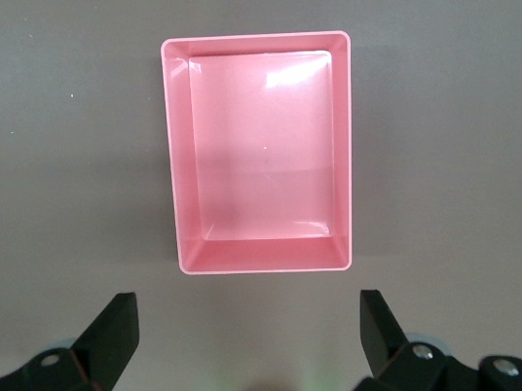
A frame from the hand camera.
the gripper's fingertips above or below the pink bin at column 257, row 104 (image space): below
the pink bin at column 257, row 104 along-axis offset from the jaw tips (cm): 43.5
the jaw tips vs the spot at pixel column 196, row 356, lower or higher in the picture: higher
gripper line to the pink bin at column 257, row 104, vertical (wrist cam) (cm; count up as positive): +9.5
